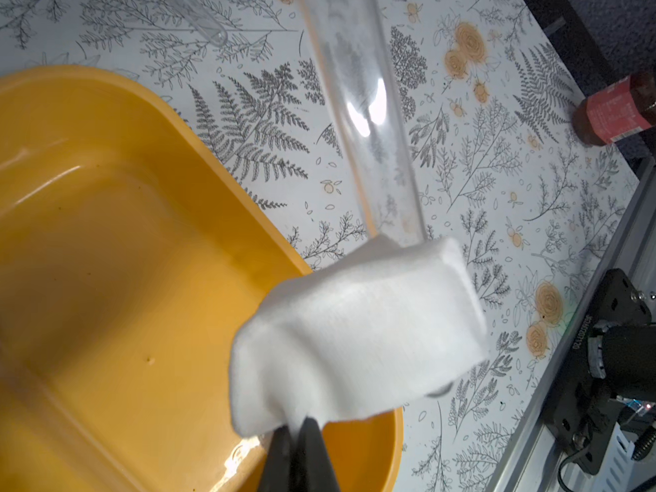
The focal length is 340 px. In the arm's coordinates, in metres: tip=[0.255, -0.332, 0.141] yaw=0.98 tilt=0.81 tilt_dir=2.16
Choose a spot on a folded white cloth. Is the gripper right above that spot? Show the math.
Folded white cloth: at (358, 338)
Where the gripper would land: (217, 385)
Offset right in the picture ≈ 0.010 m
Offset up in the picture ≈ 0.024 m
Picture right, in the arm's axes = (cos(yaw), sin(yaw)) = (cos(0.98), sin(0.98)) = (0.557, 0.830)
Picture up, in the arm's axes = (-sin(yaw), cos(yaw)) = (-0.830, 0.557)
Move = offset right * picture right + offset up * picture up = 0.010 * (0.557, 0.830) + 0.024 * (-0.830, 0.557) = (-0.014, 0.022) m
Target = tip + move = (0.255, -0.332) + (-0.014, 0.022) = (0.241, -0.310) m
Length of the move = sqrt((-0.014)^2 + 0.022^2) = 0.026 m
Lined up (within 0.02 m)? 0.026 >= 0.02, so no
